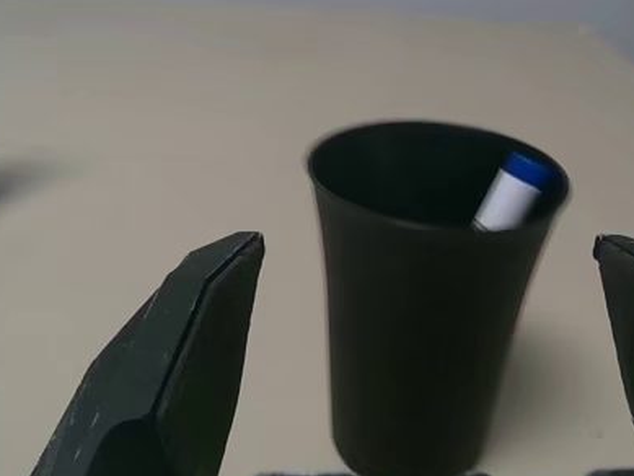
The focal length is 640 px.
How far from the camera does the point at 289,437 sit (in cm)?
25.6

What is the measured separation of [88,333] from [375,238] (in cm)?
18.5

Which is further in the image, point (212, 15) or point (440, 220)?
point (212, 15)

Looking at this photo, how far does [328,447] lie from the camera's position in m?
0.25

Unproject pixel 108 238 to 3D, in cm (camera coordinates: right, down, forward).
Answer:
(-12.0, 0.0, 38.3)

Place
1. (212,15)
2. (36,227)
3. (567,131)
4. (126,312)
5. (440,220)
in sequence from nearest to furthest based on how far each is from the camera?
(440,220)
(126,312)
(36,227)
(567,131)
(212,15)

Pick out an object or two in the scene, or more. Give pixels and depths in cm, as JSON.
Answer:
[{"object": "blue cap", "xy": [525, 168], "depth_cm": 20.9}]

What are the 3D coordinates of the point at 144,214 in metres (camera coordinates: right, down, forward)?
(-0.107, -0.015, 0.409)

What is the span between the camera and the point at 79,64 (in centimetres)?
69.0

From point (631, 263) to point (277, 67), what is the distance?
63.4 cm

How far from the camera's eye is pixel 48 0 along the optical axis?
38.34 inches

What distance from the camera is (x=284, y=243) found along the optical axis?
38.2 centimetres

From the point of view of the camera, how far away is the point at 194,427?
0.09 metres

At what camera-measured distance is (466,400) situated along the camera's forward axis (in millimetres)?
215

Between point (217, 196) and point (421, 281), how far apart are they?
10.80 inches

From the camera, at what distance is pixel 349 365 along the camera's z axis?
0.22 meters

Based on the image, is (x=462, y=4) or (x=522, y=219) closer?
(x=522, y=219)

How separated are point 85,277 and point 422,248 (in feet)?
0.76
